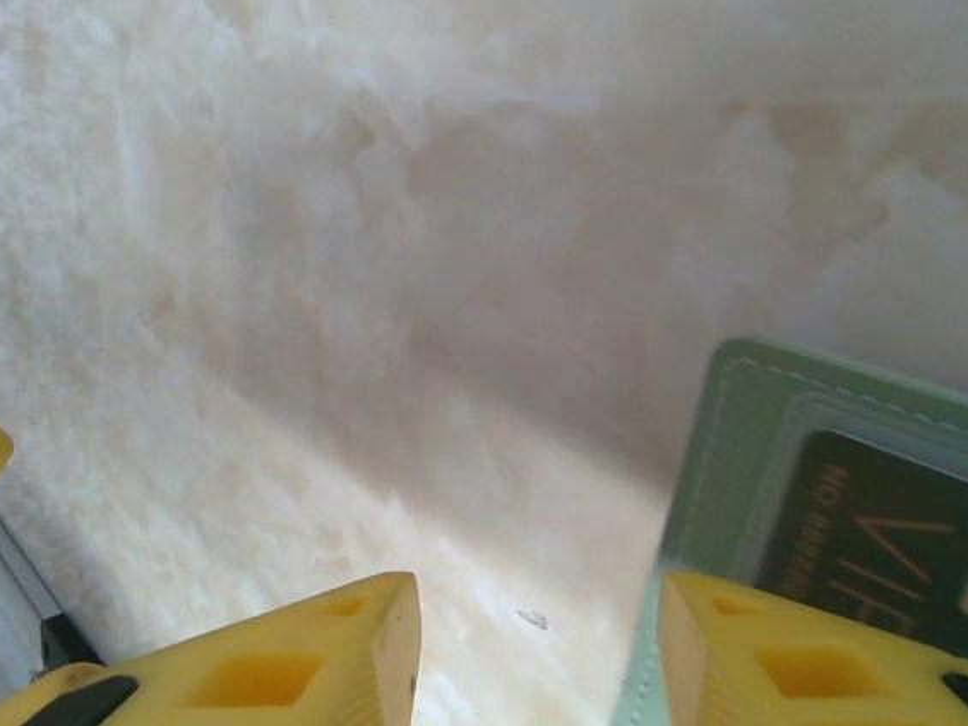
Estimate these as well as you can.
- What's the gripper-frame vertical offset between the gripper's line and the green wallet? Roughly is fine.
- up: 20 millimetres
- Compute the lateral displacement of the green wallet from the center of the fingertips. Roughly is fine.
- right: 45 millimetres
